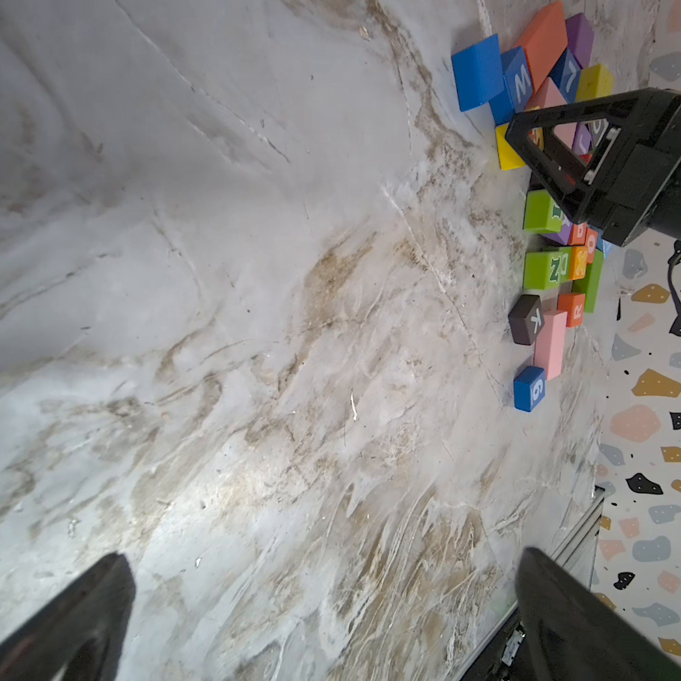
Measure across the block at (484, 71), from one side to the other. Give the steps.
Actual size ≈ 2.8 cm
Edge pixels: (454, 77), (501, 69)
Apparent size = √((501 - 454)² + (77 - 69)²) = 48 px
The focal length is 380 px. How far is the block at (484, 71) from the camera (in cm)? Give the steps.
Distance = focal length × actual size / apparent size = 380 × 2.8 / 48 = 22.2 cm
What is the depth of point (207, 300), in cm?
16.0
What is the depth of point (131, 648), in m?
0.17
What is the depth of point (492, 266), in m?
0.29
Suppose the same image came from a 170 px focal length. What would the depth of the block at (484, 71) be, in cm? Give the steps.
Distance = focal length × actual size / apparent size = 170 × 2.8 / 48 = 9.9 cm
